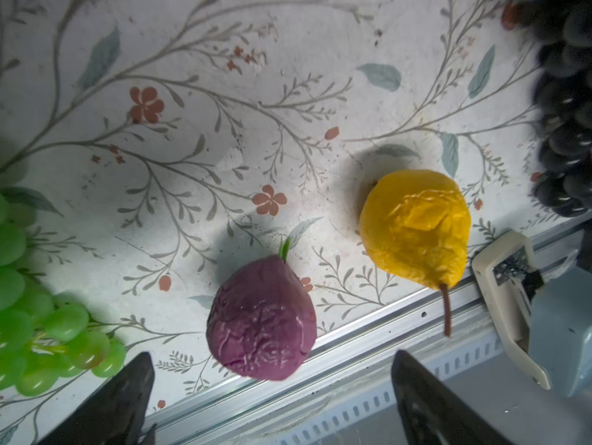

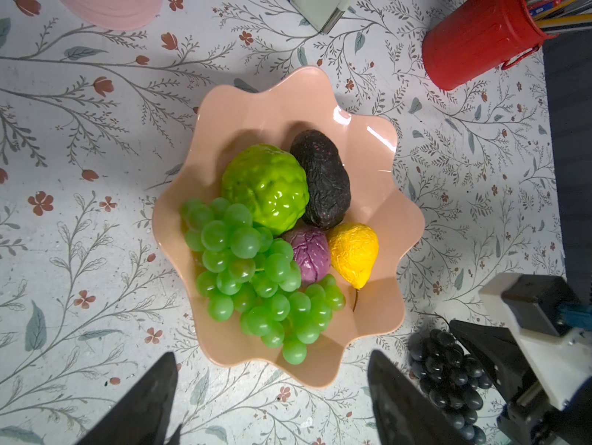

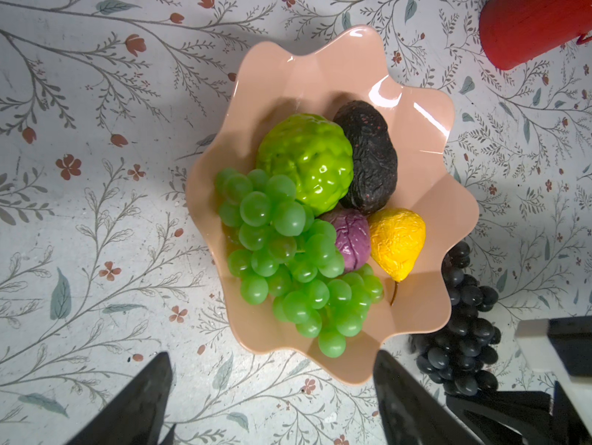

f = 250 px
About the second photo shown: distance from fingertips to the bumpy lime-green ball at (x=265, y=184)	12.0 centimetres
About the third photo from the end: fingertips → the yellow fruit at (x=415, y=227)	8.7 centimetres
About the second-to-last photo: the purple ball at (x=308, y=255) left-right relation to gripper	right
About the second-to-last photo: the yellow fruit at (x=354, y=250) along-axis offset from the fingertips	13.4 centimetres
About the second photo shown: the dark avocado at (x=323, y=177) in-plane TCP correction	5.0 centimetres to the right, then 2.1 centimetres up
